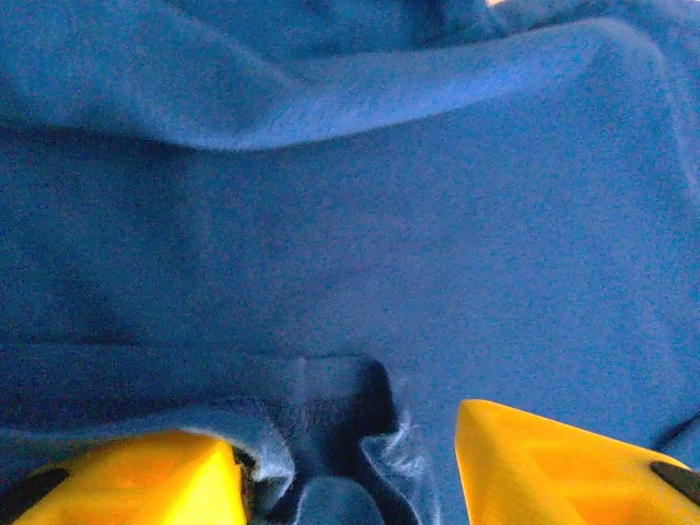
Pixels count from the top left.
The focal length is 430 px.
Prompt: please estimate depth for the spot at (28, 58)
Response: 8.3 centimeters

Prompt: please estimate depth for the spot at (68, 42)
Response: 8.6 centimeters

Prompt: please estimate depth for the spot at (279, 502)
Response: 11.3 centimeters

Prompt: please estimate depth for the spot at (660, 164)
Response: 23.6 centimeters

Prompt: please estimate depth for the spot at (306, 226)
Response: 12.2 centimeters

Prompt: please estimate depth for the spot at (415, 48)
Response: 14.2 centimeters

